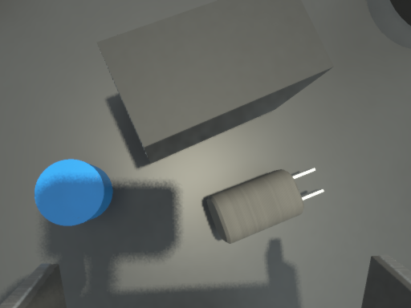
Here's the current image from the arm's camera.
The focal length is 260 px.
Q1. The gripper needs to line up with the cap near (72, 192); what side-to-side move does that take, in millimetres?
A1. Probably 64 millimetres to the left.

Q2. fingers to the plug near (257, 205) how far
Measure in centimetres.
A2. My estimate: 5.2 centimetres.

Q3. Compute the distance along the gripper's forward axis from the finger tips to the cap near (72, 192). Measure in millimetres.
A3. Roughly 42 millimetres.

